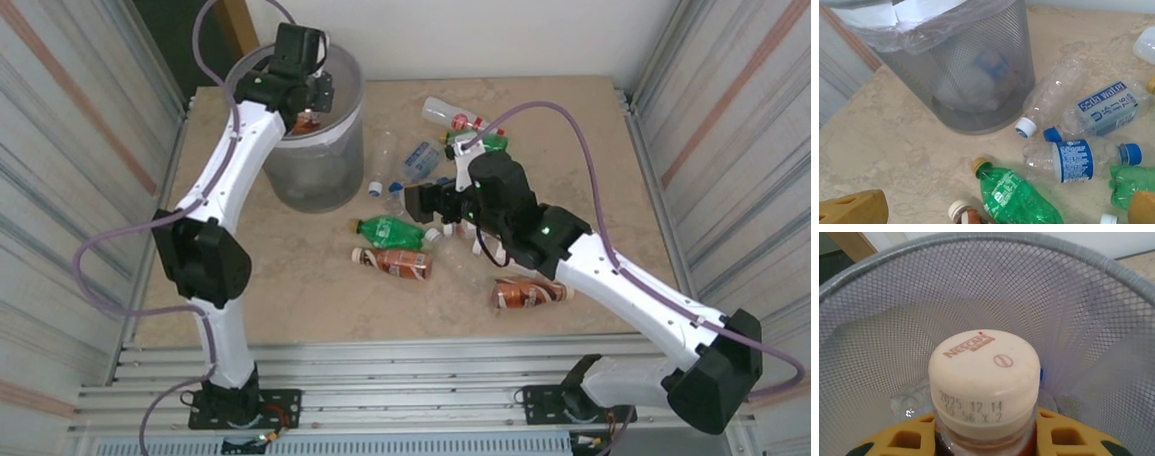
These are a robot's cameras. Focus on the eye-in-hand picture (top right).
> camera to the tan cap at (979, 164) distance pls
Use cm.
37.6 centimeters
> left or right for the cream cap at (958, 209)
left
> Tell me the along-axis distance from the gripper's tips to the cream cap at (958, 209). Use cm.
17.4 centimeters
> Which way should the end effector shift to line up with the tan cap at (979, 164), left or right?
left
